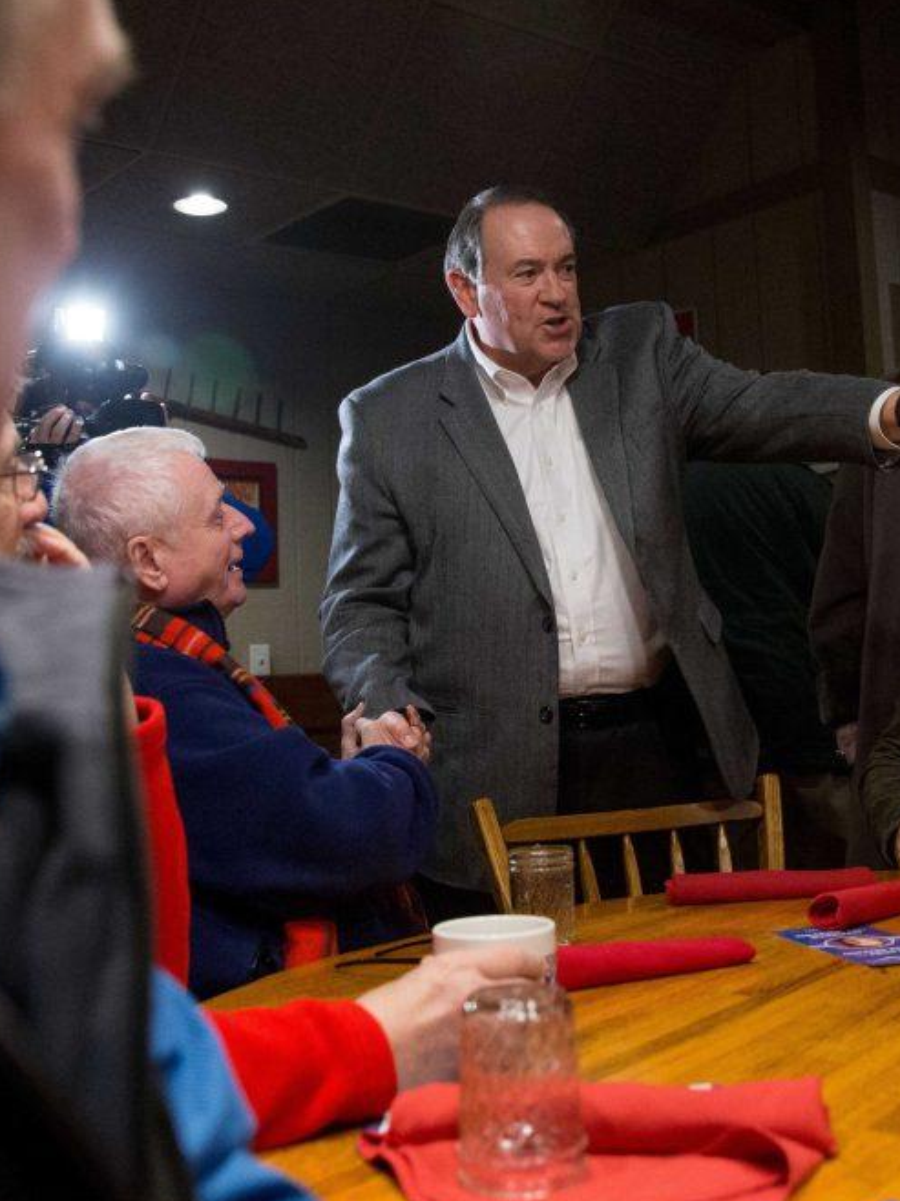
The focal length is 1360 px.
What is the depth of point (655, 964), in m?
1.430
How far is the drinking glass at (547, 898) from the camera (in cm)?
165.5
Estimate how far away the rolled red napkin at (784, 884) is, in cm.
183.3
